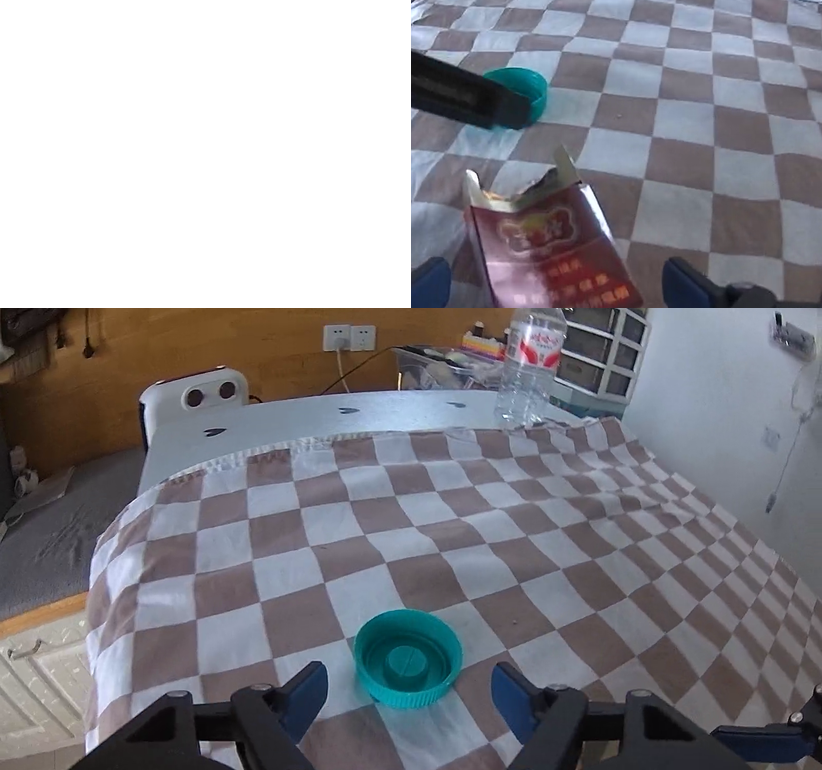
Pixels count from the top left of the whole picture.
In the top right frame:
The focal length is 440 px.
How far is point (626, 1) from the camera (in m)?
0.390
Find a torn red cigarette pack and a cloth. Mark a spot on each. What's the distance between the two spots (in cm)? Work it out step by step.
Torn red cigarette pack: pixel (550, 253), depth ~ 17.1 cm
Cloth: pixel (786, 130), depth ~ 25.8 cm
Difference in the image plane ~ 16.0 cm
Depth difference = 25.8 - 17.1 = 8.7 cm
Distance = sqrt(difference in the image plane**2 + depth difference**2) = sqrt(16.0**2 + 8.7**2) = 18.2 cm
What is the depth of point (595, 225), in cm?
17.9
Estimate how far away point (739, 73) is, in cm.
30.8
